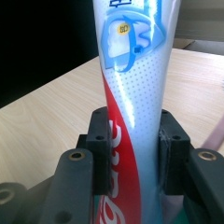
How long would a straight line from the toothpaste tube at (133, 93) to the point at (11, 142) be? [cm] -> 30.1 cm.
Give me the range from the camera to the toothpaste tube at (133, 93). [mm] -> 81 mm.
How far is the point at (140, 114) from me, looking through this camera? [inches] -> 3.2 in.
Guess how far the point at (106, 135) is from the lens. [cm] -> 7.9 cm.
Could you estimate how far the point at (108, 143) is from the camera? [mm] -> 79 mm.
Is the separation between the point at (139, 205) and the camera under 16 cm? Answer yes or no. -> Yes.
